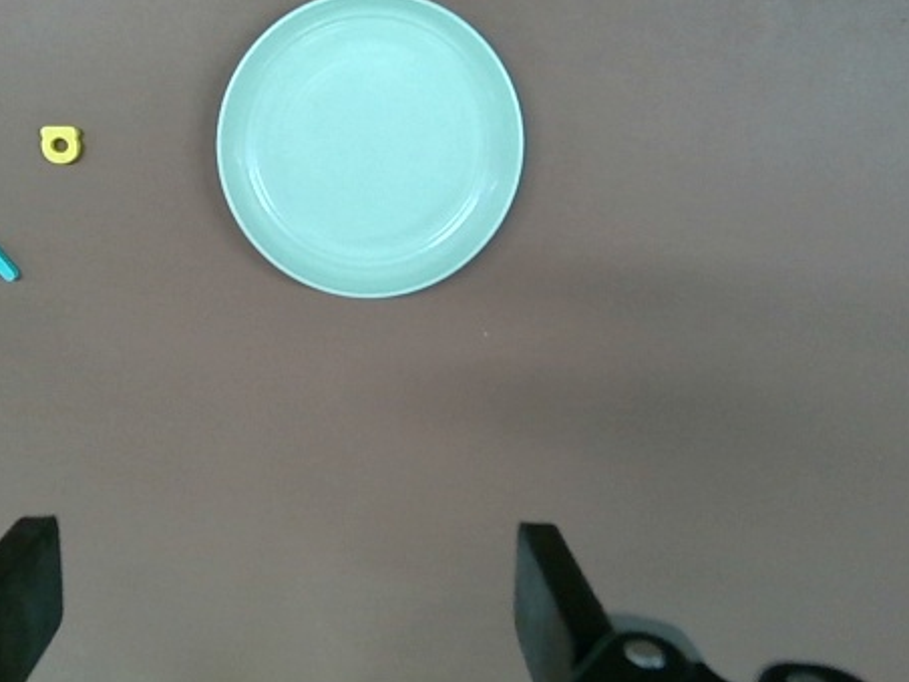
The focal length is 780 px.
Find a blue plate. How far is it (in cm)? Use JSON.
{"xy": [371, 137], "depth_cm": 52.1}
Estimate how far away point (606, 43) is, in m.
0.513
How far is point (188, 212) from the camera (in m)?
0.540
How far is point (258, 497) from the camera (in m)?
0.590
